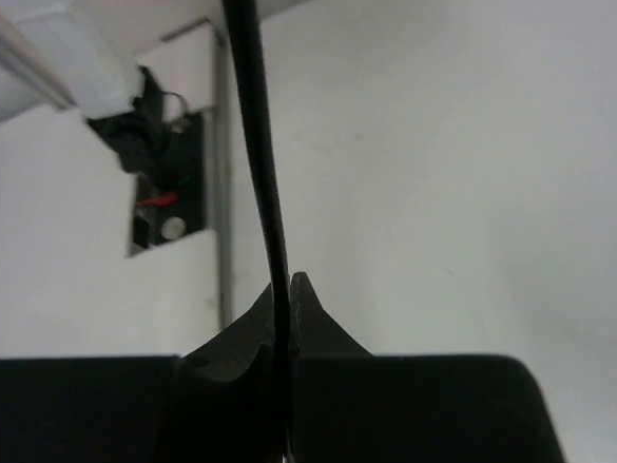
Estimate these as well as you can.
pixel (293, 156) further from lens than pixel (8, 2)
yes
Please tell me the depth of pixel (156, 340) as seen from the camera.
44.5cm
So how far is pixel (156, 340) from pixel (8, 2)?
32.8cm
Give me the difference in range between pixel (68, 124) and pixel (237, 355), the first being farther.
63.9cm
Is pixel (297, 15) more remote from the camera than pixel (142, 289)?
yes
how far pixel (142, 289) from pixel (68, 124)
41.2cm
